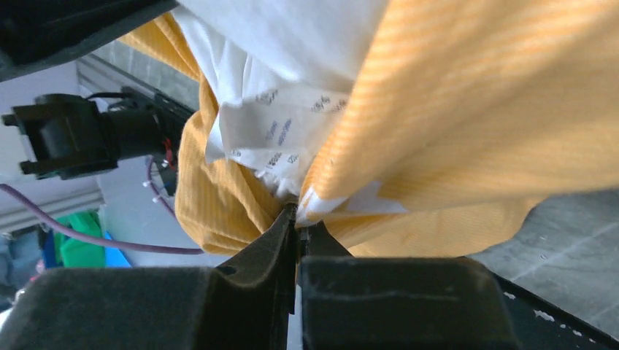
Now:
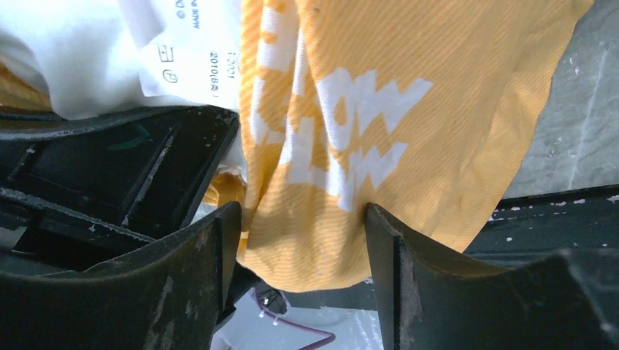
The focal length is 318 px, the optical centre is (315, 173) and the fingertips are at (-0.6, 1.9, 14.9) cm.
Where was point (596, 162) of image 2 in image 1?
[556, 277]
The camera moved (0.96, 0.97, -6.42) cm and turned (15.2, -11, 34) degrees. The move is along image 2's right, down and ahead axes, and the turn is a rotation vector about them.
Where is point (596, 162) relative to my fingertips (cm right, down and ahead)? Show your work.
Match in image 1: (556, 277)
Lens distortion: small
Corrected for the turn = (556, 277) rotated by (-15.2, 11, -34) degrees = (743, 180)
Parallax in x = 743 - 596 = 147 px
Pixels from centre = 743 - 315 = 428 px
Depth = (focal length * move right - pixels from centre * move ahead) / parallax = (318 * 0.96 - 428 * (-6.42)) / 147 = (305.28 - (-2747.76)) / 147 = 3053.04 / 147 = 20.8 cm
Right of the camera ~ 18.6 cm
Down from the camera ~ -0.7 cm
Offset = (right, down, depth) - fingertips = (18.6, -0.7, 20.8) - (-0.6, 1.9, 14.9) = (19.2, -2.6, 5.9) cm
Between the fingers? no
